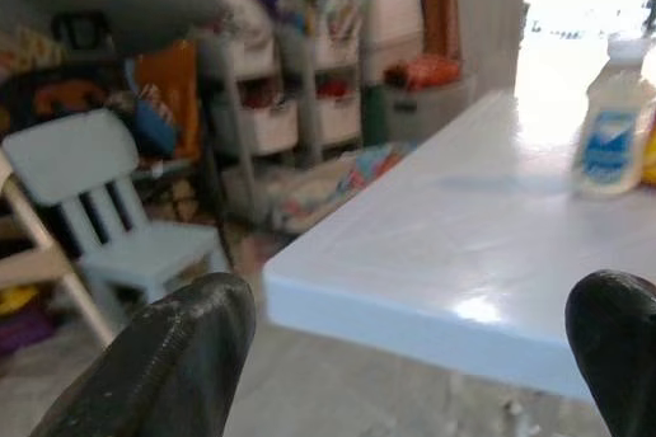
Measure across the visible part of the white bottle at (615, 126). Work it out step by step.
True span ≈ 13.7 cm
Edge pixels: (599, 195), (637, 39)
Span in the image = sqrt((637 - 599)^2 + (195 - 39)^2) = 161 px
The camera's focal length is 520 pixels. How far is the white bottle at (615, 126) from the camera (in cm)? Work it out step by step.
Distance = focal length * true span / span in the image = 520 * 13.7 / 161 = 44.2 cm
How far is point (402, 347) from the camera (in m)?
0.359
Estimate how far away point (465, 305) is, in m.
0.350
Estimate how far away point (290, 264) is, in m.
0.404
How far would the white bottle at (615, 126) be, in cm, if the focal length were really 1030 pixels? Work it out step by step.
Distance = focal length * true span / span in the image = 1030 * 13.7 / 161 = 87.6 cm
